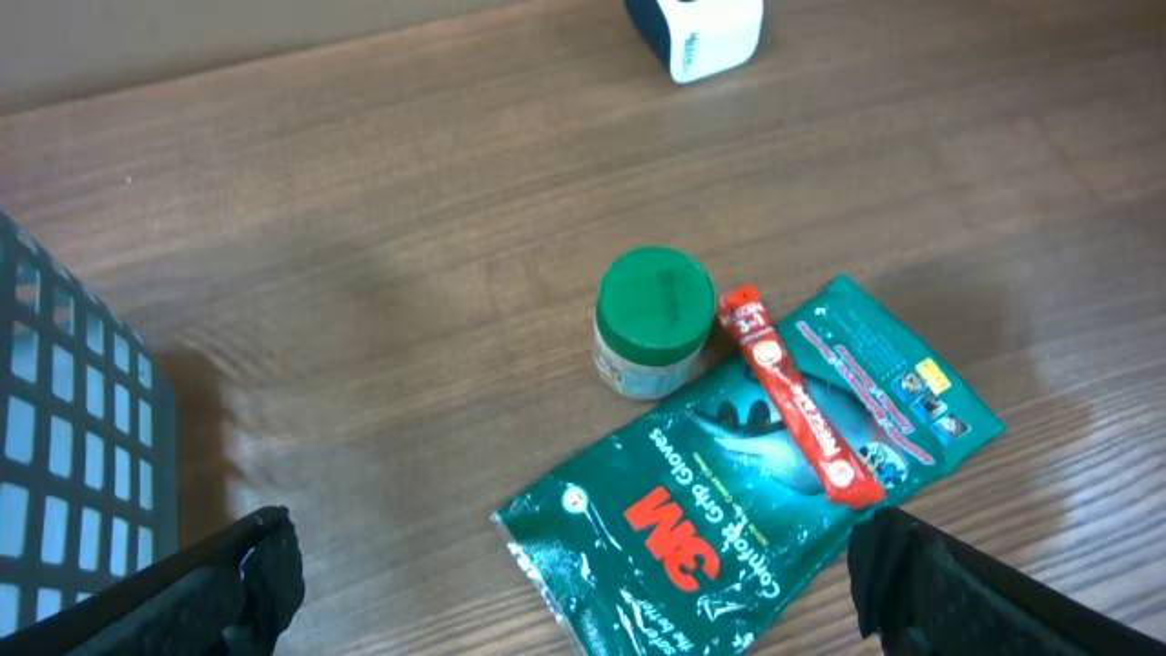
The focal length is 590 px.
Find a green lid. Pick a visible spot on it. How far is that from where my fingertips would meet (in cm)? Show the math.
Where the fingertips would meet: pixel (578, 538), depth ≈ 9.5 cm
Green lid: pixel (658, 297), depth ≈ 32.6 cm
Ahead = object depth - fingertip depth = 32.6 - 9.5 = 23.1 cm
Right of the fingertips ≈ 4.2 cm
Down from the fingertips ≈ -5.1 cm
Straight-line distance = √(ahead² + right² + down²) = √(23.1² + 4.2² + (-5.1)²) = 24.0 cm
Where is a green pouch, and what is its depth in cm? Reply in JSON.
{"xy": [678, 585], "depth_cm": 32.0}
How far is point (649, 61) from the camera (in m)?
0.533
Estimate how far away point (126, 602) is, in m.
0.063
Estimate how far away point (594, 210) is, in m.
0.458
